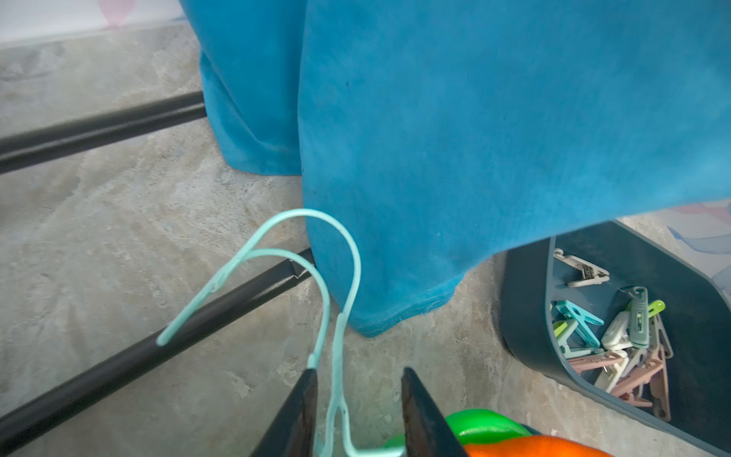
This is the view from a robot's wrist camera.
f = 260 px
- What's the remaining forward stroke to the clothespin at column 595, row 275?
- ~19cm
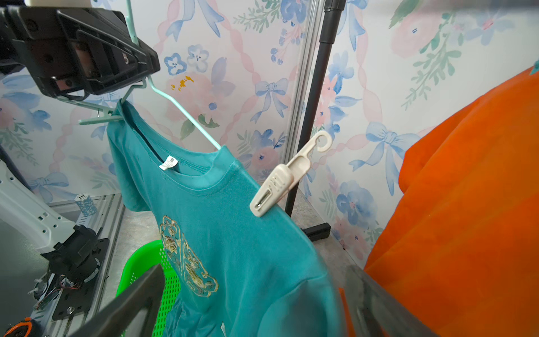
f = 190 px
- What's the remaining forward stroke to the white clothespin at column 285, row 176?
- ~6cm
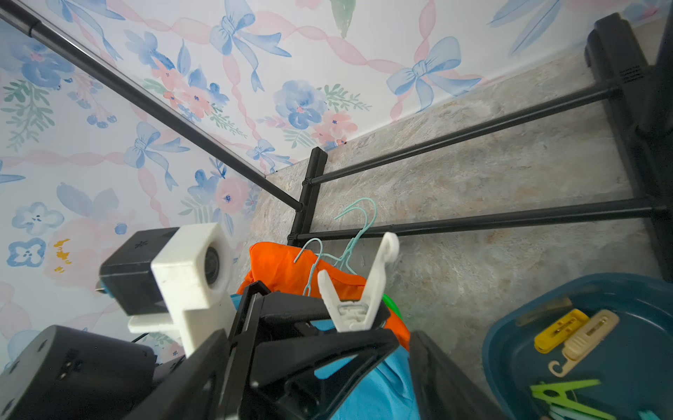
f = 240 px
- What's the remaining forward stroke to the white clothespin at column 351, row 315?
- ~3cm
